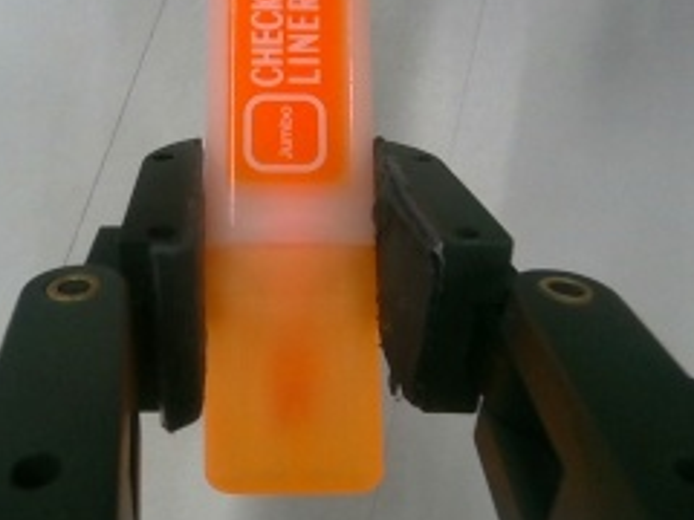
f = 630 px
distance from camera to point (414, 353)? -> 3.2 inches
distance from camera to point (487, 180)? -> 6.9 inches
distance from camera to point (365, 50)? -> 3.6 inches
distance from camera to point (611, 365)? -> 2.6 inches
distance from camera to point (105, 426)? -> 2.0 inches
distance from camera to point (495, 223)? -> 3.2 inches
